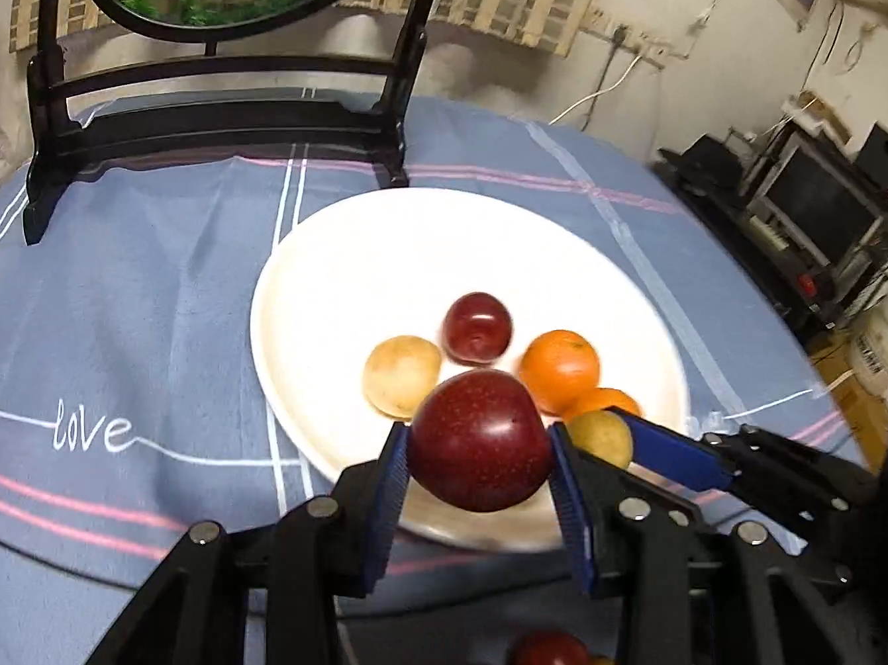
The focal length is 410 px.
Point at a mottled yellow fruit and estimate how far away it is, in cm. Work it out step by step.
Position in the image: (401, 371)
Edges: (381, 411), (418, 337)
Apparent span = √((418 - 381)² + (411 - 337)²) = 83 px
Physical span ≈ 3.8 cm
Depth = focal length × physical span / apparent span = 410 × 3.8 / 83 = 18.8 cm
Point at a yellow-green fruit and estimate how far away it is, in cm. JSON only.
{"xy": [600, 431], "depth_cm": 13.4}
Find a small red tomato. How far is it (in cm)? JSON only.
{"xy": [551, 658], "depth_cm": 12.0}
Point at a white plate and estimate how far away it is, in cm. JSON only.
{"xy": [375, 266], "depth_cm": 25.3}
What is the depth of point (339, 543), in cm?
6.9
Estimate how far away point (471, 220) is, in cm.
30.0
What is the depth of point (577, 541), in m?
0.077
